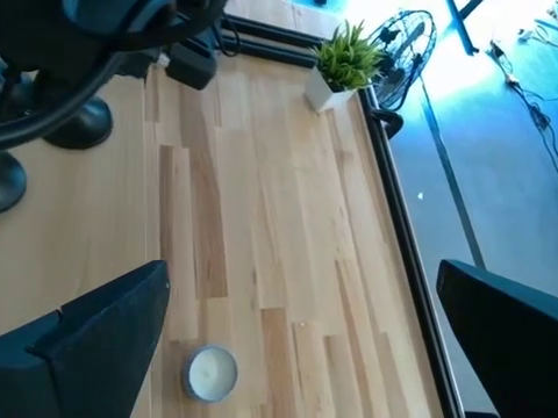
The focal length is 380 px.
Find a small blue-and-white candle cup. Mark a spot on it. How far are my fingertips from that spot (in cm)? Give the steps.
Where the fingertips would meet: pixel (312, 272), depth ≈ 10.9 cm
Small blue-and-white candle cup: pixel (210, 370), depth ≈ 44.1 cm
Forward = object depth − fingertip depth = 44.1 − 10.9 = 33.2 cm
Right of the fingertips ≈ -8.7 cm
Down from the fingertips ≈ 17.3 cm
Total distance = √(forward² + right² + down²) = √(33.2² + (-8.7)² + 17.3²) = 38.4 cm
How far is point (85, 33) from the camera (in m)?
0.152
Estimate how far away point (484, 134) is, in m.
2.552
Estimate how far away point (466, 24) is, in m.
3.057
